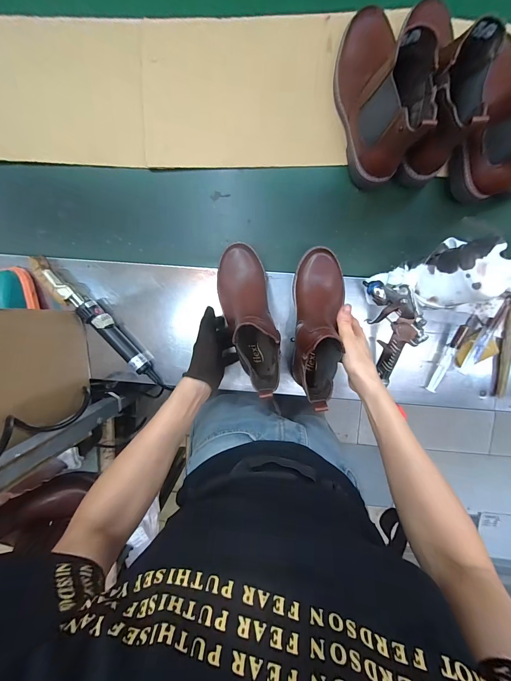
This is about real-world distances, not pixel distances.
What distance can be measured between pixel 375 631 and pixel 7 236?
31.38 inches

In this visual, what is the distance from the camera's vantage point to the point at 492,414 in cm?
135.7

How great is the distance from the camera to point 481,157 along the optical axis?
450mm

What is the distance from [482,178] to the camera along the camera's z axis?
46.4 cm

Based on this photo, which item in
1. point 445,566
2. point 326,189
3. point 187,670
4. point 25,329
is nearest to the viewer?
point 187,670

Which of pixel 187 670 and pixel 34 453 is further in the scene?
pixel 34 453

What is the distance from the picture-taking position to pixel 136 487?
345 mm

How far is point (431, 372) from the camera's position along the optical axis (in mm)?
528

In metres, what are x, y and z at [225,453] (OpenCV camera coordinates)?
(-0.042, 0.156, 0.393)

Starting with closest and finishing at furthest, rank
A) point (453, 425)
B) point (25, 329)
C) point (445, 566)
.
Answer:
point (445, 566)
point (25, 329)
point (453, 425)

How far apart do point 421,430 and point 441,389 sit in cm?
145.6

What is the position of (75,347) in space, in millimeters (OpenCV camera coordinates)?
(-335, 12, 530)

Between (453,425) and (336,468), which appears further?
(453,425)

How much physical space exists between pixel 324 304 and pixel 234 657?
16.49 inches

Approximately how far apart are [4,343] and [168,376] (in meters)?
0.254

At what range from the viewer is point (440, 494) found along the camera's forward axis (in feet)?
1.046

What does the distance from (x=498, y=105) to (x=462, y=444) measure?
5.319ft

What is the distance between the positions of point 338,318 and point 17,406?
503 millimetres

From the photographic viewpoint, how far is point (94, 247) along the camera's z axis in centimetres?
62.1

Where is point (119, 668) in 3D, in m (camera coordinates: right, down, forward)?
(-0.067, 0.160, 0.139)

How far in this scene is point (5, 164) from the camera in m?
0.549

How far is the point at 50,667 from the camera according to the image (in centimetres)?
13.8

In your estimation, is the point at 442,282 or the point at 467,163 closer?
the point at 442,282
